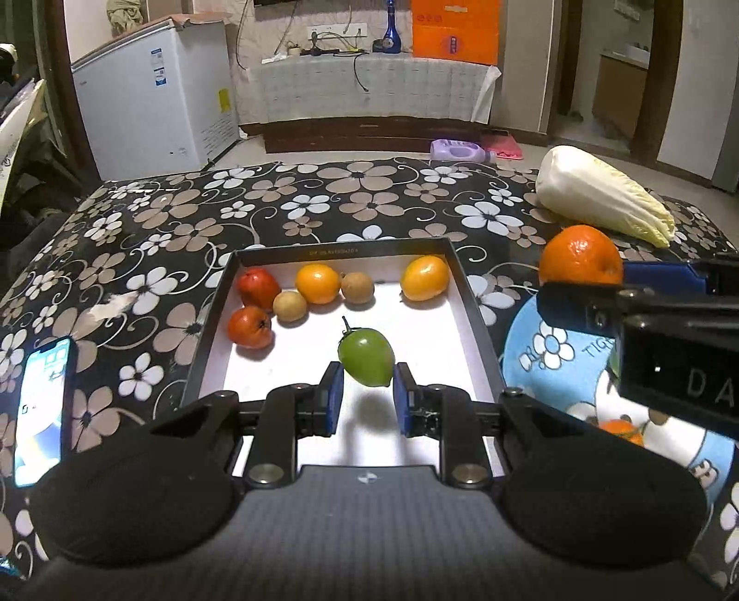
How far is the black-rimmed tray near column 476, row 315 from me, looking through this camera?
Options: 0.4 m | 0.2 m
0.2 m
If I'm looking through this camera, how far away is the flowered cloth near column 184, row 231?
Options: 1.6 m | 0.4 m | 0.2 m | 0.8 m
0.4 m
Depth reading at the spot at pixel column 244, row 10?
Options: 4.3 m | 1.4 m | 0.8 m | 2.5 m
1.4 m
Estimate the distance between the camera and the napa cabbage near column 601, row 204.
Options: 0.2 m | 0.6 m | 0.1 m | 0.3 m
0.3 m
how about the spot at pixel column 213, row 127, is it farther than 2.1 m from the camera
Options: Yes | No
No
Camera-to-spot at pixel column 619, row 90 range?
Options: 1.1 m | 0.6 m | 3.9 m | 2.1 m
2.1 m
I want to know how far the flowered cloth near column 184, row 231 is from the green tomato-like fruit near column 366, row 356.
Options: 0.2 m | 1.3 m | 0.3 m | 0.6 m
0.3 m
